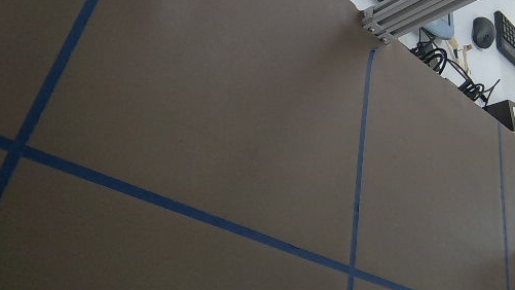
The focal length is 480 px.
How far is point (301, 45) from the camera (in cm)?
65.8
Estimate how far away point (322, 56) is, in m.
0.682
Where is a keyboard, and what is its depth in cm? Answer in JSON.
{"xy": [512, 42], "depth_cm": 141.5}
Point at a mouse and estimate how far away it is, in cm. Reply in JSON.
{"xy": [482, 26], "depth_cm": 128.7}
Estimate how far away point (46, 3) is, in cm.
44.1
